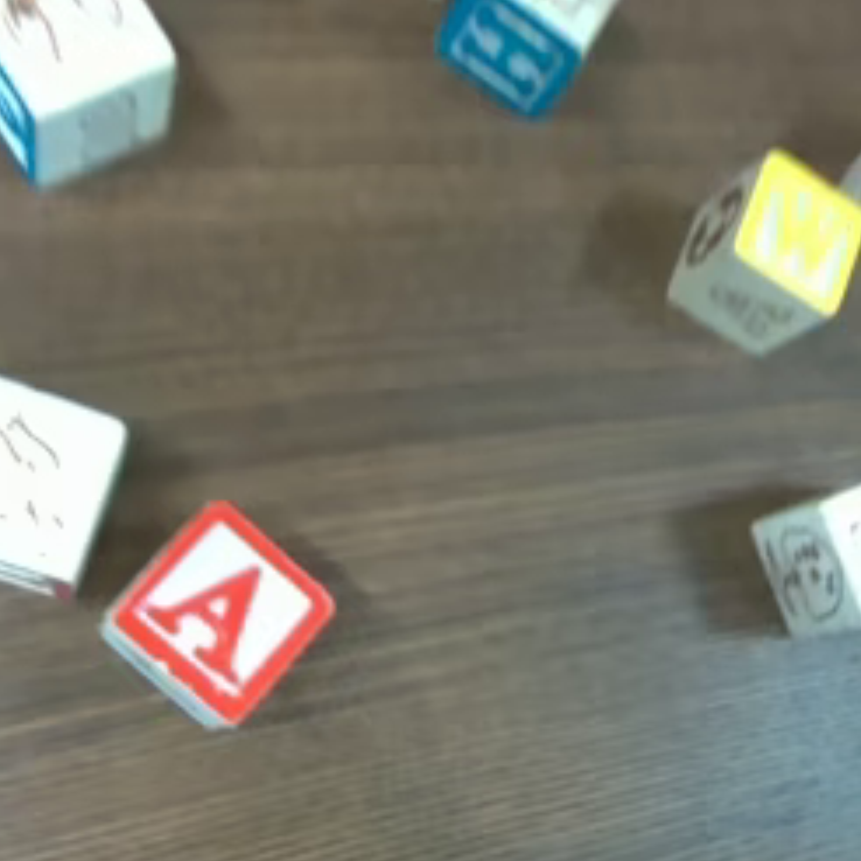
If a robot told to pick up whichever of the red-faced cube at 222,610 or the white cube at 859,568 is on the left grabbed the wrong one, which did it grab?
the white cube

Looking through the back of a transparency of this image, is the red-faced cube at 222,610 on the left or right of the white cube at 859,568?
right

